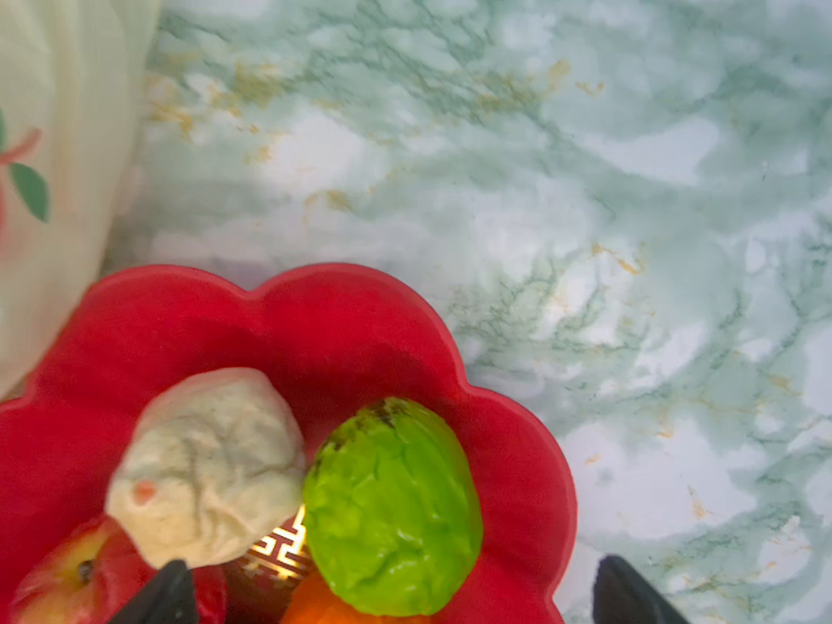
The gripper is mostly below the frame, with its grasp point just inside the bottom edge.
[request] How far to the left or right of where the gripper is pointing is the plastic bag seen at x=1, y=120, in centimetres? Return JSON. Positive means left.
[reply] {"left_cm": 10.7}
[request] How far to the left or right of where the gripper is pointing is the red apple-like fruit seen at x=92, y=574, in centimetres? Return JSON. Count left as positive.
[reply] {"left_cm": 10.2}
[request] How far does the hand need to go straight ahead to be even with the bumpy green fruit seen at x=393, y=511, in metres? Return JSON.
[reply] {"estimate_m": 0.050}
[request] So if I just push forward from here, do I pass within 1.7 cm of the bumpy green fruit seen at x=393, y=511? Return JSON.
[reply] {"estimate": false}
